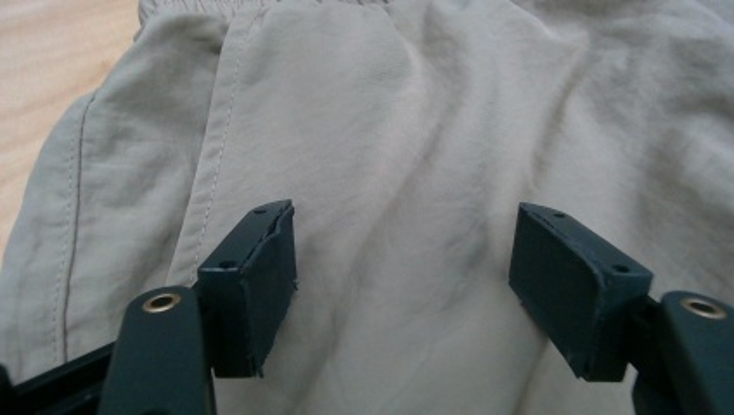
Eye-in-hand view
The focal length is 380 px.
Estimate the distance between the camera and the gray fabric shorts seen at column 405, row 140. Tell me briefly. Roughly 13.3 cm from the viewpoint.
